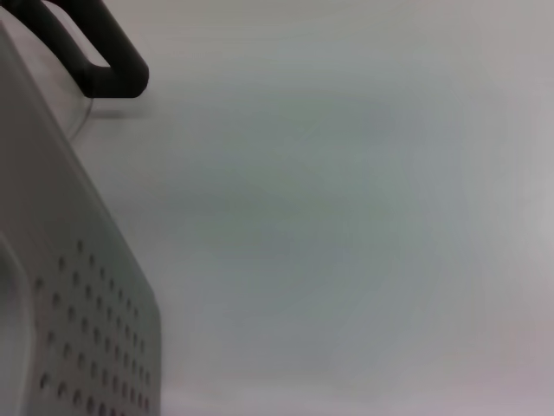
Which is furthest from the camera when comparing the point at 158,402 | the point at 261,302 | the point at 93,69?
the point at 93,69

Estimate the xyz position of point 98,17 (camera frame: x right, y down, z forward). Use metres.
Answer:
(-0.084, -0.094, 0.258)

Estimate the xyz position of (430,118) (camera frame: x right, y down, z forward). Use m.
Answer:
(0.096, -0.056, 0.319)

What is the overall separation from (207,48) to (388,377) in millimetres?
235

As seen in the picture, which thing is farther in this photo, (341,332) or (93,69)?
(93,69)

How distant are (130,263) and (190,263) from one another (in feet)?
0.236

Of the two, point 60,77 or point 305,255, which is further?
point 60,77

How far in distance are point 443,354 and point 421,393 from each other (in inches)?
0.87

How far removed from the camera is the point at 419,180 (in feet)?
0.977

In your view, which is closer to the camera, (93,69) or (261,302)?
(261,302)

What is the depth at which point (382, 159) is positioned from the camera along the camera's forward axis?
0.306 metres

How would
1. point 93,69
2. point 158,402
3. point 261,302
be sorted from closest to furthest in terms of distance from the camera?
point 158,402 → point 261,302 → point 93,69

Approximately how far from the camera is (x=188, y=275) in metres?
0.275

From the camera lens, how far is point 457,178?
0.977 feet

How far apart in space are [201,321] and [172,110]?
13.7cm

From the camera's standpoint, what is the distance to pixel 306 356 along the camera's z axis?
253 mm

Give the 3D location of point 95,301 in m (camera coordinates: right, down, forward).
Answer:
(-0.054, 0.027, 0.163)

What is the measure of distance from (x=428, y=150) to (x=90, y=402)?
22.9 centimetres

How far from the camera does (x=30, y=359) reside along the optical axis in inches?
3.99

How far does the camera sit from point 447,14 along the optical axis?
1.183ft

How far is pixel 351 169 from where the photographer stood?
303 mm

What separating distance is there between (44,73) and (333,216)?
0.676ft

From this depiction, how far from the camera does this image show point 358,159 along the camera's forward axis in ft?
1.004
